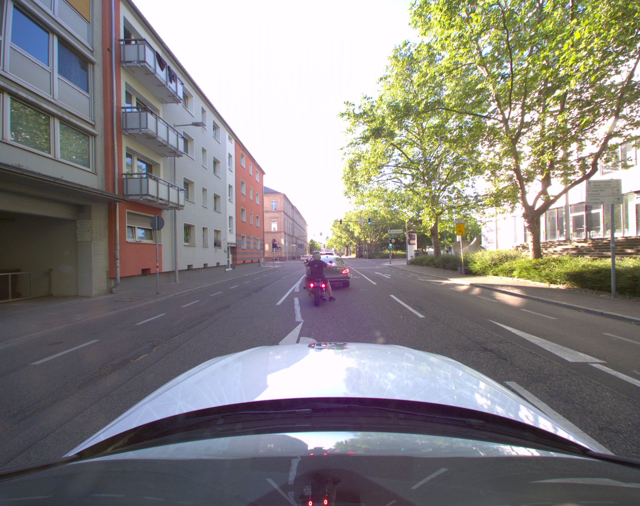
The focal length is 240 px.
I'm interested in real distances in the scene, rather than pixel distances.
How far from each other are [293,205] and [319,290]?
2147 inches

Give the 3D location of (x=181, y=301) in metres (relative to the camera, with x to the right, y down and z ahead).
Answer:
(-5.07, 1.74, 8.51)

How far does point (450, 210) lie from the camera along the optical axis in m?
20.6

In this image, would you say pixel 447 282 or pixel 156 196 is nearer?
pixel 156 196

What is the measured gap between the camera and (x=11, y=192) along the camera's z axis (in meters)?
7.01

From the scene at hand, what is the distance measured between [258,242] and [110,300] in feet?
71.3

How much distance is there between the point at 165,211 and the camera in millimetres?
12545

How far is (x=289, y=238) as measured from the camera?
183 ft

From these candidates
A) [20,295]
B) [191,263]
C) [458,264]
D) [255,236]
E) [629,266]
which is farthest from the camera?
[255,236]

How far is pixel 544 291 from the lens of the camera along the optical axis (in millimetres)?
8406

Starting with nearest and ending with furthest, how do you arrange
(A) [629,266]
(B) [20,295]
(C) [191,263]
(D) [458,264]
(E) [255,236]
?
(A) [629,266] < (B) [20,295] < (C) [191,263] < (D) [458,264] < (E) [255,236]

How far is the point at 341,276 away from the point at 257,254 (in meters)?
20.9

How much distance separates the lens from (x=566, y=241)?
17645mm

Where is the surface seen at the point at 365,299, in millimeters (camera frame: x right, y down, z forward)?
(1347, 1538, 7861)

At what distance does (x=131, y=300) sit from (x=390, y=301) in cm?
912

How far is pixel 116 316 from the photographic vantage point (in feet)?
21.3

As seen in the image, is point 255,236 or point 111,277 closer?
point 111,277

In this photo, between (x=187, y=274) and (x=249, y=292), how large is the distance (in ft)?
23.7

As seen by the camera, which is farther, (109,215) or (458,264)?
(458,264)

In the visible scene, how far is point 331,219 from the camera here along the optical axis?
75.5m

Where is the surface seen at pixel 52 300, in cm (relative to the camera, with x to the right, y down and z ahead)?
(-932, 164, 820)

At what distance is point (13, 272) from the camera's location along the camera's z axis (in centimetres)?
869

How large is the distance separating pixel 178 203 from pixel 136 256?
302 cm
